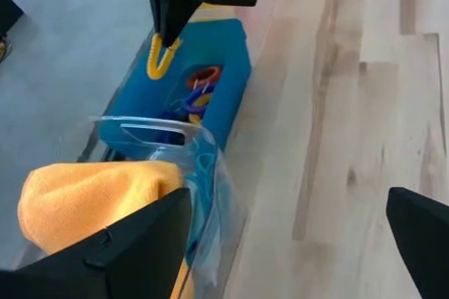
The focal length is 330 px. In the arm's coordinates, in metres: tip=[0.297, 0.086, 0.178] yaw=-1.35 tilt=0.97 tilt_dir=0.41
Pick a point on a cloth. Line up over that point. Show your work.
Cloth: pixel (79, 195)
Going straight down, the gripper lands at: (341, 295)
Offset right in the picture ≈ -0.186 m
Offset up in the picture ≈ 0.065 m
Picture right, in the arm's axes = (cos(yaw), sin(yaw)) = (cos(-1.35), sin(-1.35)) = (0.219, -0.976)
Picture up, in the arm's axes = (-sin(yaw), cos(yaw)) = (0.976, 0.219)
Move = offset right * picture right + offset up * picture up = -0.186 * (0.219, -0.976) + 0.065 * (0.976, 0.219) = (0.023, 0.196) m
Target = tip + move = (0.297, 0.086) + (0.023, 0.196) = (0.320, 0.282) m
Length of the move = sqrt(0.023^2 + 0.196^2) = 0.197 m
Lined up before the move (within 0.02 m)? 0.197 >= 0.02, so no
